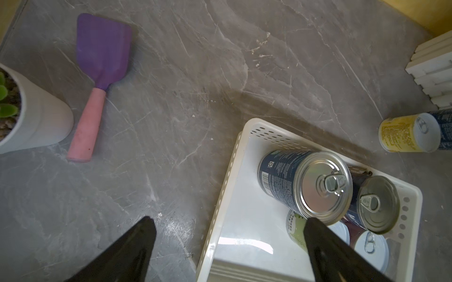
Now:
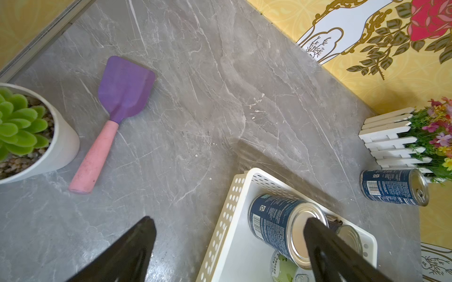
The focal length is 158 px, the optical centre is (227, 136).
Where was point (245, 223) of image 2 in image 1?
[254, 182]
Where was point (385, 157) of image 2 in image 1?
[445, 92]
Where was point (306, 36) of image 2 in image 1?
out of view
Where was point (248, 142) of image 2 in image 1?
[253, 95]
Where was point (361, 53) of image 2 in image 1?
out of view
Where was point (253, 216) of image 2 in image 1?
[262, 173]
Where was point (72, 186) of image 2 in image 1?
[69, 155]
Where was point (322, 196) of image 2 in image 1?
[350, 148]
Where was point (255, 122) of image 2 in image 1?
[260, 70]
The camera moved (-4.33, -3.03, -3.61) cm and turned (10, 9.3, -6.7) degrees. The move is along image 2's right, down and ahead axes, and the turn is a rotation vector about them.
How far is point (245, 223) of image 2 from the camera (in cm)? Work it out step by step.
In image 1: (254, 182)
Lens distortion: small, but non-square pixels can throw off triangulation
Depth ≈ 31.5 cm
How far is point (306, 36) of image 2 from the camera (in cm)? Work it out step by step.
In image 1: out of view, so can't triangulate
Depth ≈ 49.4 cm
